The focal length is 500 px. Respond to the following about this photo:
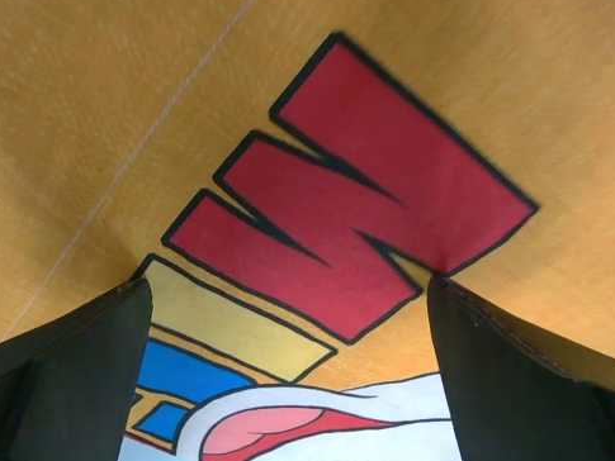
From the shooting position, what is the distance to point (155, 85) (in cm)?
11.0

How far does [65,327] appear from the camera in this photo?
0.10 metres

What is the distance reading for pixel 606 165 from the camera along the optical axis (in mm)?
128

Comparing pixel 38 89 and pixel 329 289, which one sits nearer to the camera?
pixel 38 89

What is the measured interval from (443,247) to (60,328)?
101 millimetres

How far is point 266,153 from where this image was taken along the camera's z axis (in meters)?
0.12

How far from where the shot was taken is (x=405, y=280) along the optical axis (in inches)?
5.96

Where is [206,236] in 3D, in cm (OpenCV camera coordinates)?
(-2.8, 0.2, 13.8)

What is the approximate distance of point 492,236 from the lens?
142 mm

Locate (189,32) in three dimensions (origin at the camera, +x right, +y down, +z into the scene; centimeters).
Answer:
(-2.5, -4.2, 10.3)

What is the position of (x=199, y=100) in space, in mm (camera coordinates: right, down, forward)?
(-25, -30, 112)

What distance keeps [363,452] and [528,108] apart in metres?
0.17

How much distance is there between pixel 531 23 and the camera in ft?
0.34

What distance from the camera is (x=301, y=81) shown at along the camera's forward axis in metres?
0.11

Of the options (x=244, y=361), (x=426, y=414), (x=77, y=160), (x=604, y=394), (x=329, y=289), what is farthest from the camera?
(x=426, y=414)

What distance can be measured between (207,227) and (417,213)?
0.06m

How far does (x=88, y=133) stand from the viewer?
4.59 inches

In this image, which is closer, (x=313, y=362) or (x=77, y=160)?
(x=77, y=160)

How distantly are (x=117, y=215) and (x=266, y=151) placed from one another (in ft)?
0.15

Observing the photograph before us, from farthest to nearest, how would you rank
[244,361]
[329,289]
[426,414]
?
[426,414], [244,361], [329,289]

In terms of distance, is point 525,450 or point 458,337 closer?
point 525,450

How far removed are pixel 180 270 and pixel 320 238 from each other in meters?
0.04

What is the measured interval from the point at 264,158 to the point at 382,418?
13.0 centimetres
